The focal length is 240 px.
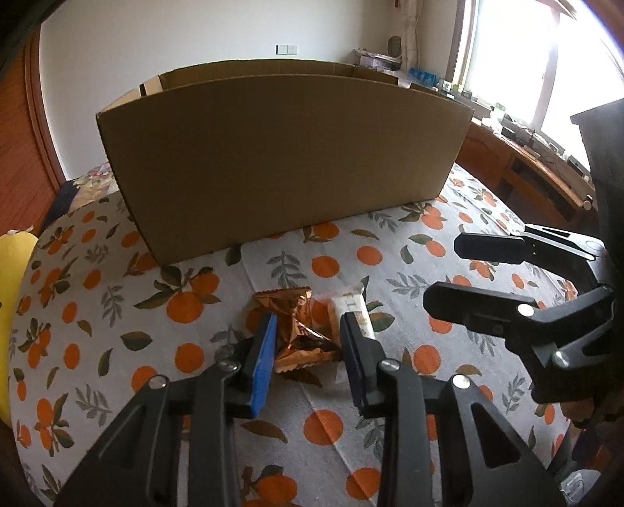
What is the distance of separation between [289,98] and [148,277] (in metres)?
0.156

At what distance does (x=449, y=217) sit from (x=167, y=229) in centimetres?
27.3

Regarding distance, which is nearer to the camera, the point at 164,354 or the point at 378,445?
the point at 378,445

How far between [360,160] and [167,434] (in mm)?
190

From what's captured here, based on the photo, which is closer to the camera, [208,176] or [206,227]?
[208,176]

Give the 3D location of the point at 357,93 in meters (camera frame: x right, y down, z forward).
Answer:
(0.028, -0.100, 0.118)

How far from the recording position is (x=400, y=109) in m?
0.139

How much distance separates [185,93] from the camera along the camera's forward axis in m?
0.081

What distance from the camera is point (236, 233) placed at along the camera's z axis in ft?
0.557

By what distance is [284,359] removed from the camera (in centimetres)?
10.9

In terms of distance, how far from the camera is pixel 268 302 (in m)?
0.142

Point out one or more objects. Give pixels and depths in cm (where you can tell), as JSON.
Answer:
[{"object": "white snack packet", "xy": [353, 308]}, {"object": "cardboard box", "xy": [281, 156], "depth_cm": 13.5}, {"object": "crumpled copper foil snack", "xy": [296, 332], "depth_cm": 11.9}]

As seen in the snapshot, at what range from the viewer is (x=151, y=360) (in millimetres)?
113

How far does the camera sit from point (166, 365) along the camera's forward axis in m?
0.113

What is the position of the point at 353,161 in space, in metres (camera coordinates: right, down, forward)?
(0.032, -0.071, 0.163)

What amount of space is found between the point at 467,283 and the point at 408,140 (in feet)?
0.431

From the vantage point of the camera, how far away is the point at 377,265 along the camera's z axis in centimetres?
18.0

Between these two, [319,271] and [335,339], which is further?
[319,271]
